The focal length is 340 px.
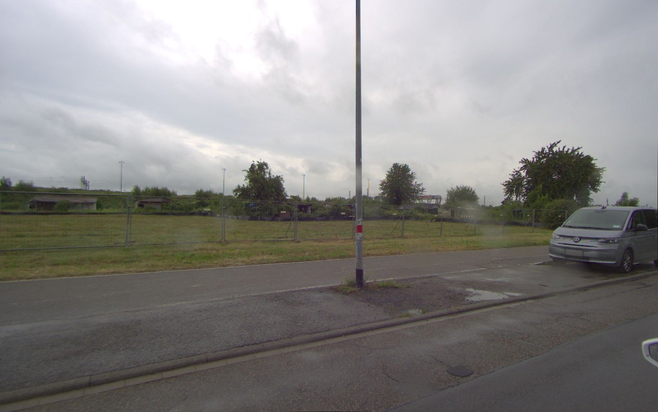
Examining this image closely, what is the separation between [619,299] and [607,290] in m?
0.94

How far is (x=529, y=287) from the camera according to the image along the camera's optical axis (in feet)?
23.7

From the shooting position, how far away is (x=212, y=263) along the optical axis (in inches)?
353

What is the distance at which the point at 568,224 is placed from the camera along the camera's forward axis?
10225 millimetres

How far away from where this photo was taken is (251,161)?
5085 centimetres

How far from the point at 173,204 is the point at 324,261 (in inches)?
2481

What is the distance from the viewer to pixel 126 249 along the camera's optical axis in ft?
37.7

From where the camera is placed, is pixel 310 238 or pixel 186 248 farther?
pixel 310 238

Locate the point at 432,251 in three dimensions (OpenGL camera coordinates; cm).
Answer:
(375, -153, -1255)

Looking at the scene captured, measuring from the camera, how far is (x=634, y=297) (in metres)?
6.41

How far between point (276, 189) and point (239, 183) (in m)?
6.42

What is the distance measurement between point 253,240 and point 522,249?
1151 centimetres

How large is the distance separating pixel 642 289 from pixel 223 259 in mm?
10020

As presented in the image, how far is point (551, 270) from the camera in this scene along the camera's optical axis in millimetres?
9465

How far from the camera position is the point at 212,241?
45.3 feet

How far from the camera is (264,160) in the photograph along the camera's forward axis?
163 ft

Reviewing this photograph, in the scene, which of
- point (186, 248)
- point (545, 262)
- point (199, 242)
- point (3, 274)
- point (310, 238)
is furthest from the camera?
point (310, 238)

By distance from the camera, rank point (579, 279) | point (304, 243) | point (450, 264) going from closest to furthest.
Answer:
point (579, 279)
point (450, 264)
point (304, 243)

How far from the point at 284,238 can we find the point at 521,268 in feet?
33.5

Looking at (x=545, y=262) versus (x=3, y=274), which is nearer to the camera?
(x=3, y=274)

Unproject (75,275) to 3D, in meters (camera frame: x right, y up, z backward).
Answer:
(-5.55, -1.38, -7.31)

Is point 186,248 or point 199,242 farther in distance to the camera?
point 199,242

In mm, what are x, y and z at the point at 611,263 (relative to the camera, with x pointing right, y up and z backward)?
(8044, -1525, -9689)
